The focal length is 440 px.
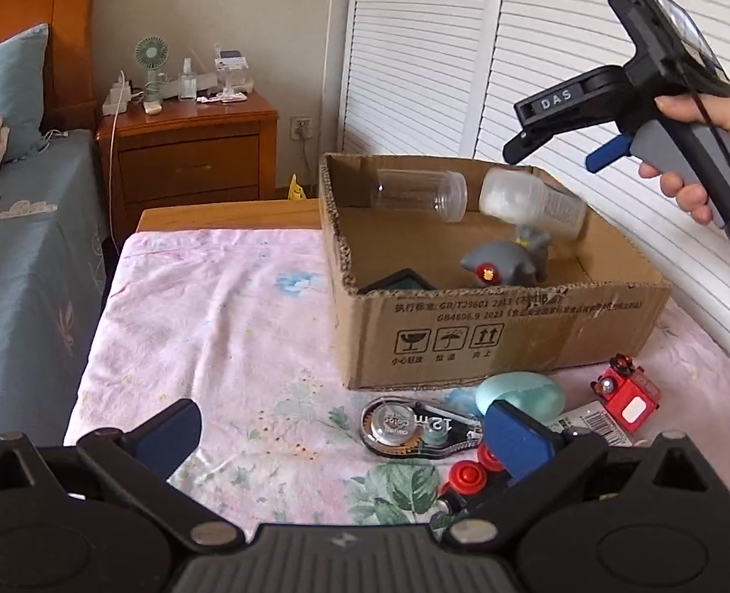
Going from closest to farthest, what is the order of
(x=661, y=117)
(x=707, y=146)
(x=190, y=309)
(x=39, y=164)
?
1. (x=707, y=146)
2. (x=661, y=117)
3. (x=190, y=309)
4. (x=39, y=164)

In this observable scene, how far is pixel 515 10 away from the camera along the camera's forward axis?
25.83 inches

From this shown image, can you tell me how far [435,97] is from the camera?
3.232 ft

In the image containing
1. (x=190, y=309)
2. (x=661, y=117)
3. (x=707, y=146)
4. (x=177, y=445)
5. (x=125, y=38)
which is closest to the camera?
(x=177, y=445)

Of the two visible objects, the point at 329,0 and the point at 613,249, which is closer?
the point at 613,249

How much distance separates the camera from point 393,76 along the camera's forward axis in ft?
3.741

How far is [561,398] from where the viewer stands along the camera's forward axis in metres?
0.254

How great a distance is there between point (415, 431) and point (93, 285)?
81.4cm

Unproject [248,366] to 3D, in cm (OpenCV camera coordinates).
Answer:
(-7.7, 4.7, 28.6)

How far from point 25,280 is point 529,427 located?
61.3cm

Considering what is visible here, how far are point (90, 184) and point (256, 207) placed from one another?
0.675 m

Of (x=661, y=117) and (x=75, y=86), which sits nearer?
(x=661, y=117)

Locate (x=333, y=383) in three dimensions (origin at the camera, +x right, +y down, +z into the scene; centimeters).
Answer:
(-2.0, 5.6, 28.1)

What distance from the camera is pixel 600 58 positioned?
538 millimetres

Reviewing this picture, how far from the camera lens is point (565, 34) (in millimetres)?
578

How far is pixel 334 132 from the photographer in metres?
1.560

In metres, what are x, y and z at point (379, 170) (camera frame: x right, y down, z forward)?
(0.015, -0.124, 0.421)

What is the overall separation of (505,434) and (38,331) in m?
0.566

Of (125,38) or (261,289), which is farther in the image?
(125,38)

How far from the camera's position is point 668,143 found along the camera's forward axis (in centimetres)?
23.0

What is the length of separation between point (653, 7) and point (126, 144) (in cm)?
108.7

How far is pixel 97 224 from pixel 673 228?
1.159 m

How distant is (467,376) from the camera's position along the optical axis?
286 millimetres
